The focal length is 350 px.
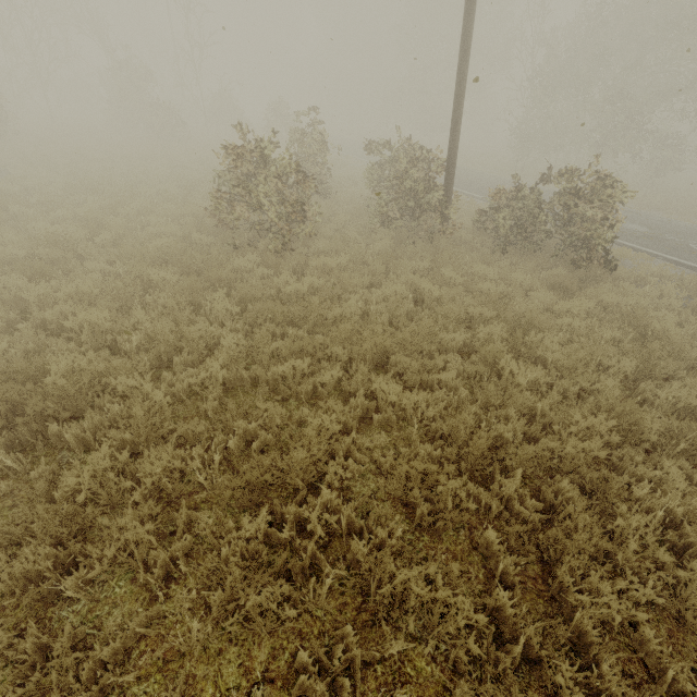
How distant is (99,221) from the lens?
994 cm

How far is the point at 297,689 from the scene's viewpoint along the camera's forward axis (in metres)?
2.61

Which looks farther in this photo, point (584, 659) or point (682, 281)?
point (682, 281)

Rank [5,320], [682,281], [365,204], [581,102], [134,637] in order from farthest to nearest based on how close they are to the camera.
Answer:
[581,102]
[365,204]
[682,281]
[5,320]
[134,637]

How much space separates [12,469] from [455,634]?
487cm

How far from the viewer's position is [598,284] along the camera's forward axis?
29.6 feet

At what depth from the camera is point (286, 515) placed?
3.47 m

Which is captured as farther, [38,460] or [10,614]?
[38,460]

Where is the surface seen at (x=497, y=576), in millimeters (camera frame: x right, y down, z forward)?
(1397, 2144, 3275)

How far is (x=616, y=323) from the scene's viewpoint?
24.1 ft

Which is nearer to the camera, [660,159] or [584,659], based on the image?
[584,659]

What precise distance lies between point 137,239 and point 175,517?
8.53 meters

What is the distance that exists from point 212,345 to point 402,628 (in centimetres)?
477

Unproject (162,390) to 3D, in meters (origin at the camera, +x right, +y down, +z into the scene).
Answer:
(-2.42, 0.55, 4.55)

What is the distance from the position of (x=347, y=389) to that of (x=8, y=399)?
13.7ft

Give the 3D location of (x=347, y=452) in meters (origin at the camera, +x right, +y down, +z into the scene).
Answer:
(-0.01, 1.34, 4.48)

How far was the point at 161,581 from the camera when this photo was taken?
3.20 metres

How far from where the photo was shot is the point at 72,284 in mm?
6246

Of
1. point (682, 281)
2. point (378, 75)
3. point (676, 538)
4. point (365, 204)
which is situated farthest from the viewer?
point (378, 75)

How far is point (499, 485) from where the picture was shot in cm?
410

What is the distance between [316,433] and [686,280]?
36.6ft

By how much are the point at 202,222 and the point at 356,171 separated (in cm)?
1152
